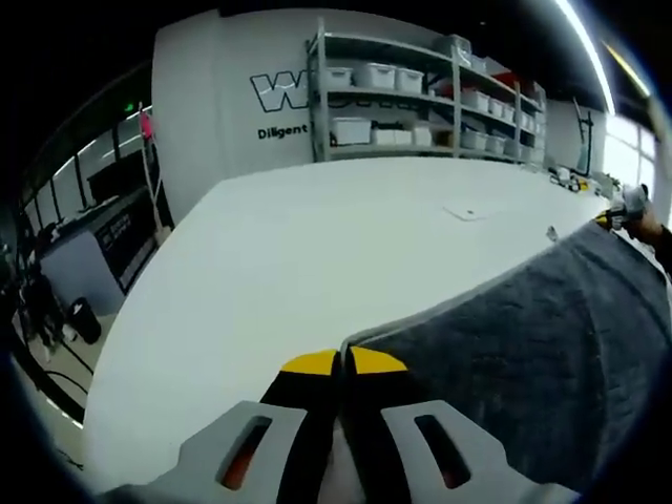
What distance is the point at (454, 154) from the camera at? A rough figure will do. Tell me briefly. I'd estimate 2.37 m.
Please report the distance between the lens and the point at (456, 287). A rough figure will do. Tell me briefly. 0.17 m, roughly.
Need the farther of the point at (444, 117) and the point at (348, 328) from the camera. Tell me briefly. The point at (444, 117) is the farther one.
